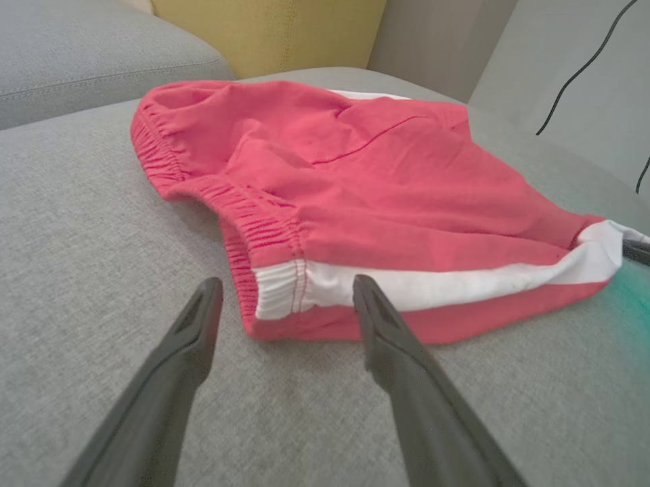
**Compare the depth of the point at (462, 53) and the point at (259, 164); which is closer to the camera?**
The point at (259, 164)

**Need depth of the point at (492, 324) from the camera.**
17.5 cm

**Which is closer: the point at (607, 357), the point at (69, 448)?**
The point at (69, 448)

